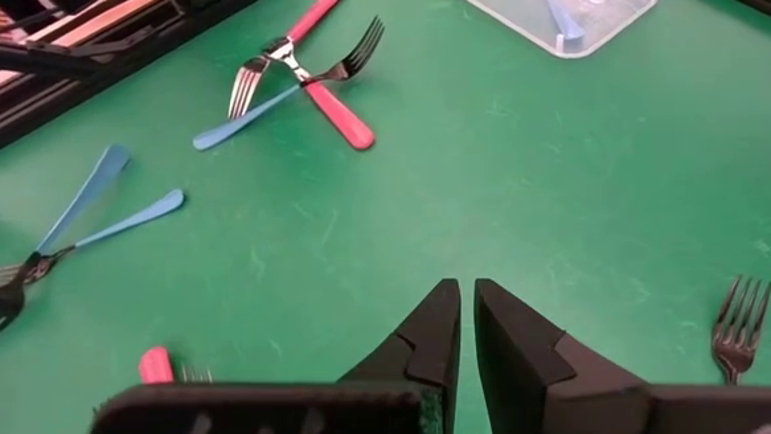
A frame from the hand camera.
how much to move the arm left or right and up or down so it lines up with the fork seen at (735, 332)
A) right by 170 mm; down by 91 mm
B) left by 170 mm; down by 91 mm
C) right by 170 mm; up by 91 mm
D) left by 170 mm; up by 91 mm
A
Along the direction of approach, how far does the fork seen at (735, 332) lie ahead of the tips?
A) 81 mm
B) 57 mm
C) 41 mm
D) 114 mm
D
